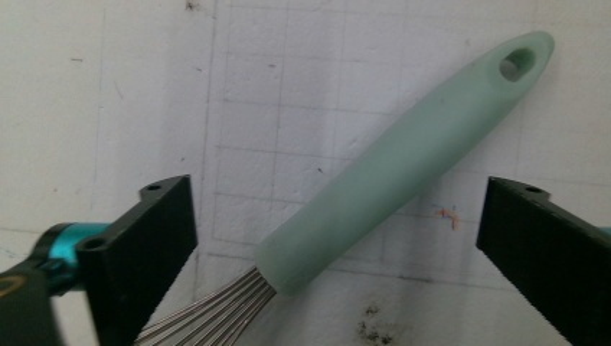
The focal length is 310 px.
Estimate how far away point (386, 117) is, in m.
0.126
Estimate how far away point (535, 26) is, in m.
0.119
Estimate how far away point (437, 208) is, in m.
0.125
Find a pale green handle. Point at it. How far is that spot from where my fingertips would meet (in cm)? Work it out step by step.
Where the fingertips would meet: pixel (333, 190), depth ~ 11.2 cm
Pale green handle: pixel (434, 134), depth ~ 10.3 cm
Forward = object depth - fingertip depth = 10.3 - 11.2 = -0.9 cm
Right of the fingertips ~ 3.3 cm
Down from the fingertips ~ -1.9 cm
Distance = sqrt(forward**2 + right**2 + down**2) = sqrt((-0.9)**2 + 3.3**2 + (-1.9)**2) = 3.9 cm
